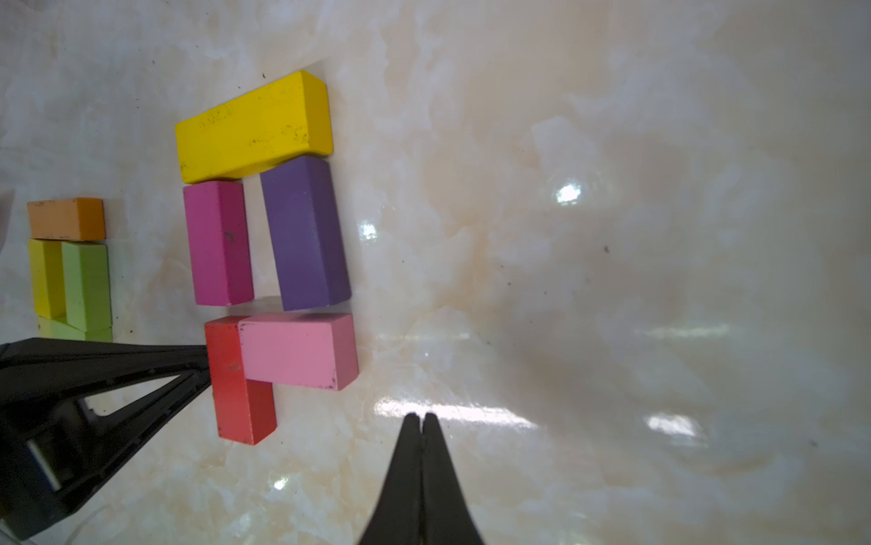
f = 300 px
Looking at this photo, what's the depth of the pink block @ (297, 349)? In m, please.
That's 0.142 metres.
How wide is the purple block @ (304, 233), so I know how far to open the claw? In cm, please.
Maybe 3.2 centimetres.
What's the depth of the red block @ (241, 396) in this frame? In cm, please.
16.0 centimetres.
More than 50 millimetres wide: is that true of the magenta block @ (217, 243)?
No
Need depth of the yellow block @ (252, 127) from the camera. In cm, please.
Depth: 14.1 centimetres.
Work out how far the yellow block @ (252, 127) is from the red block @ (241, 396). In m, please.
Roughly 0.126 metres in a straight line.
